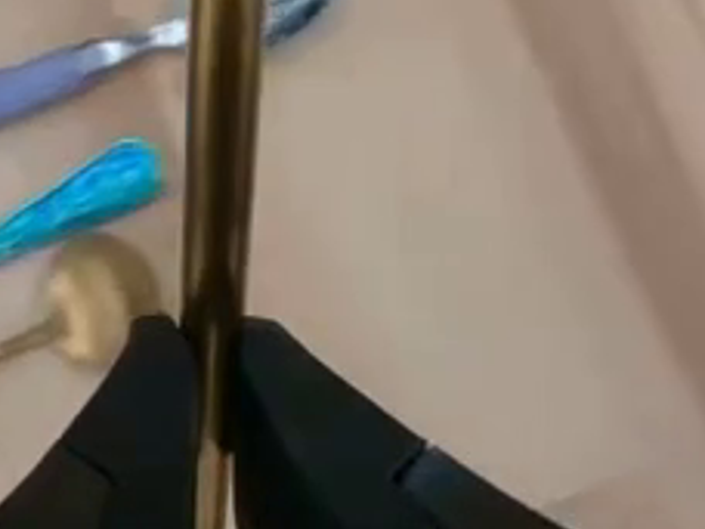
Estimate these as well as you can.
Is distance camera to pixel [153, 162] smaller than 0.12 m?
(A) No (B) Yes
A

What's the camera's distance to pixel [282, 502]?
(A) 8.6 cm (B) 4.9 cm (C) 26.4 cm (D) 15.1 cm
A

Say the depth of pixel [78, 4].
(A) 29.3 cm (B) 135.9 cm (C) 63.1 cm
A

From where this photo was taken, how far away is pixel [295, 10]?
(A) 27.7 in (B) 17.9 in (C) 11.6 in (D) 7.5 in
C

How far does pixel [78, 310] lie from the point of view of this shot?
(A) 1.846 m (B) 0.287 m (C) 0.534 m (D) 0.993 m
B

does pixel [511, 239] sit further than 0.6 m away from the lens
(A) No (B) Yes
A

